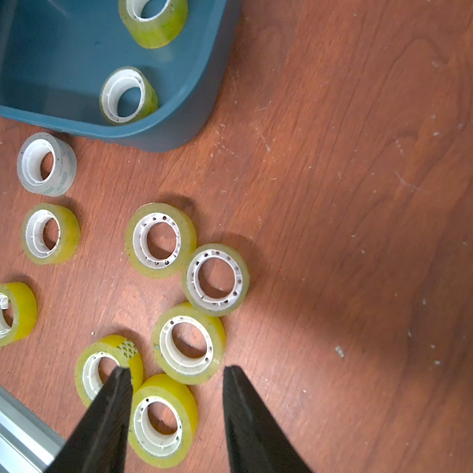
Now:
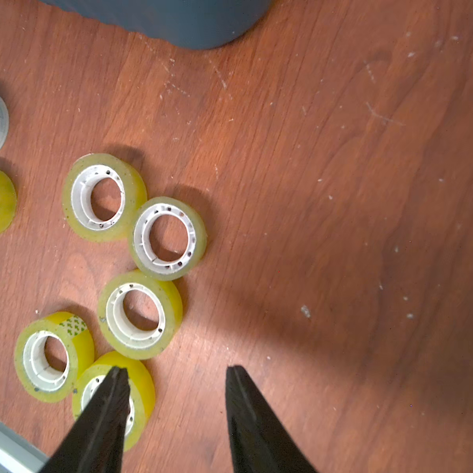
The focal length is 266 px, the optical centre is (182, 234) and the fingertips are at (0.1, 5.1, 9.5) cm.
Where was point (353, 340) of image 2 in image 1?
[384, 381]
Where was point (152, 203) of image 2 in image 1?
[204, 248]
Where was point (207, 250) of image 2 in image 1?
[250, 291]
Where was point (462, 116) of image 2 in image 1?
out of view
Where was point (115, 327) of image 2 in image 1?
[167, 353]
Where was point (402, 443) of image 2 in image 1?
out of view
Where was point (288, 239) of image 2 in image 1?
[324, 285]
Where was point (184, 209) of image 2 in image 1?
[231, 254]
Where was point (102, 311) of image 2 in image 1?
[156, 338]
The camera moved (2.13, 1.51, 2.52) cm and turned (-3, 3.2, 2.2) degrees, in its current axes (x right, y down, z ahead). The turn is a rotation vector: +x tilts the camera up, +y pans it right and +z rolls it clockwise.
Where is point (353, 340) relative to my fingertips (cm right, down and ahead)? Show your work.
Same point in image 1: (384, 381)
Lens distortion: small, but non-square pixels can throw off triangulation
Depth ≈ 13.4 cm
Right of the camera ≈ 8.7 cm
Down from the camera ≈ 5.0 cm
From the fingertips = (right, down, depth) − fingertips = (8.7, 5.0, 13.4) − (0.1, 5.1, 9.5) = (8.6, -0.1, 3.9) cm
Is that point where the fingertips would close? no
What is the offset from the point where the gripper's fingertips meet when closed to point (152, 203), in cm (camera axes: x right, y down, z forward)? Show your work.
Same point in image 1: (204, 248)
Lens distortion: small
Without the rotation = (204, 248) rotated by (3, -3.2, -2.2) degrees = (189, 233)
Shift in x = 189 − 152 = 37 px
Pixels from centre = 189 − 182 = 7 px
Depth = (focal length × move right − pixels from centre × move ahead) ÷ shift = (266 × 2.13 − 7 × 2.52) ÷ 37 = (566.58 − 17.64) ÷ 37 = 548.94 ÷ 37 = 14.8 cm
Right of the camera = (x − centre x) × depth ÷ focal length = (152 − 182) × 14.8 ÷ 266 = -1.7 cm
Down from the camera = (y − centre y) × depth ÷ focal length = (203 − 234) × 14.8 ÷ 266 = -1.7 cm
From the fingertips = (right, down, depth) − fingertips = (-1.7, -1.7, 14.8) − (0.1, 5.1, 9.5) = (-1.8, -6.8, 5.3) cm
Is that point where the fingertips would close? no
